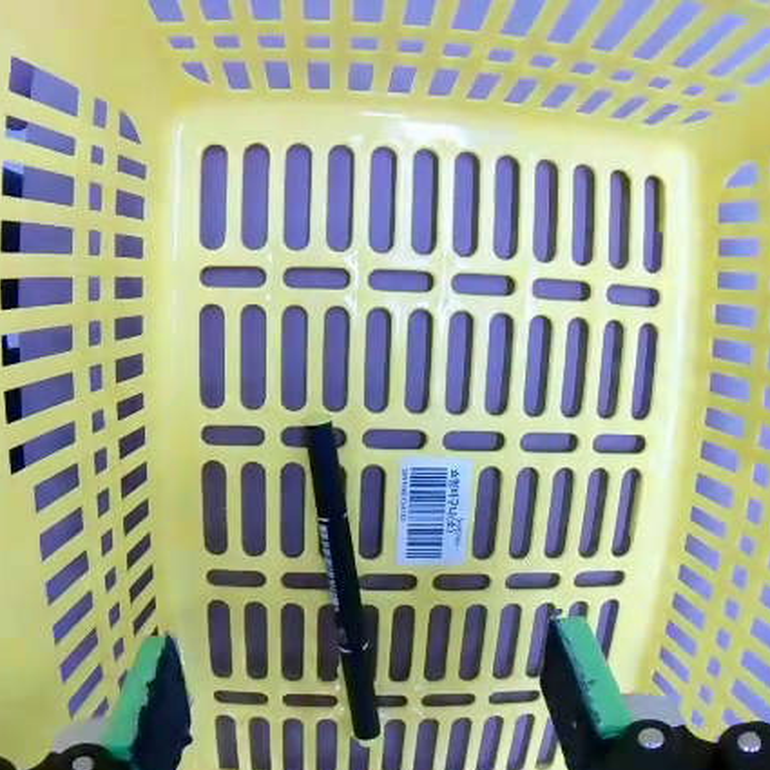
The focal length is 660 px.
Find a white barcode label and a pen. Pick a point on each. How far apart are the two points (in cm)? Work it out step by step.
White barcode label: pixel (428, 515), depth ≈ 22.8 cm
Pen: pixel (339, 577), depth ≈ 22.1 cm
Difference in the image plane ≈ 3.7 cm
Depth difference = 22.8 - 22.1 = 0.7 cm
Total distance = √(difference in the image plane² + depth difference²) = √(3.7² + 0.7²) = 3.8 cm
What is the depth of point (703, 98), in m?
0.155
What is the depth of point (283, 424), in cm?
22.1
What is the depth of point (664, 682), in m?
0.227
